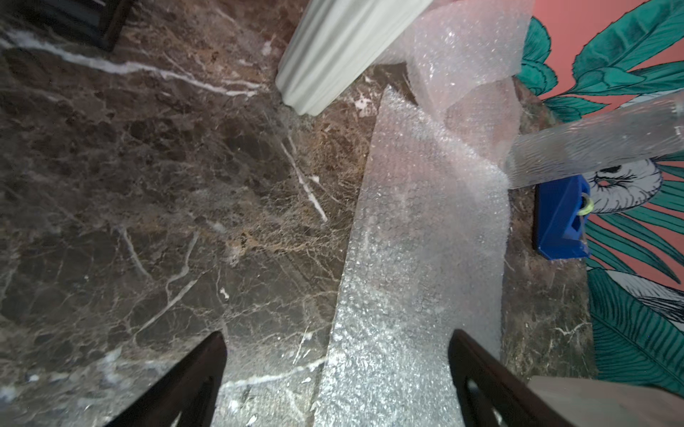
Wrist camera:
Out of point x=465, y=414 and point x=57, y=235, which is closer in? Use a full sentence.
The nearer to the camera, of point x=465, y=414 and point x=57, y=235, is point x=465, y=414.
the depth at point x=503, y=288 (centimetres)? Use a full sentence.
The distance between the camera and point x=503, y=288 comes out to 40 centimeters.
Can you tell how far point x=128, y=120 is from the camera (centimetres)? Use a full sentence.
The camera sees point x=128, y=120 at a depth of 17 centimeters.
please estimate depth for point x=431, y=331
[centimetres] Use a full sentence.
From the viewpoint of this photo, point x=431, y=331 is 30 centimeters away.
